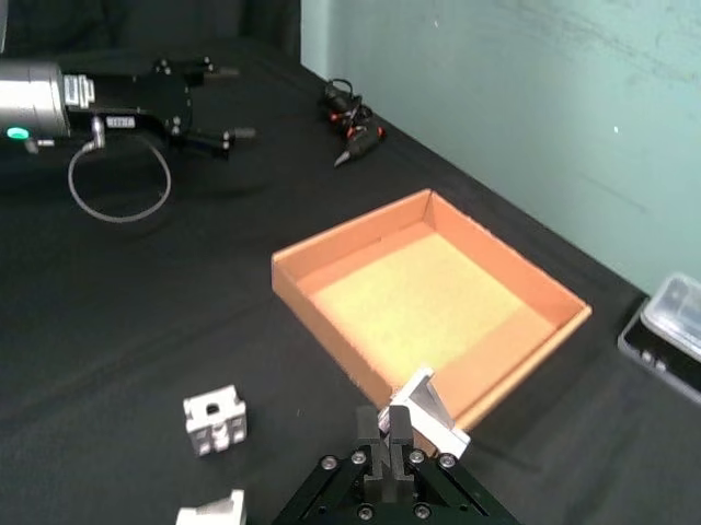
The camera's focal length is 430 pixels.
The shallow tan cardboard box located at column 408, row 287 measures 20.3 centimeters across.
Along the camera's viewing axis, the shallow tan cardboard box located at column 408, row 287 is 41.5 centimeters out.
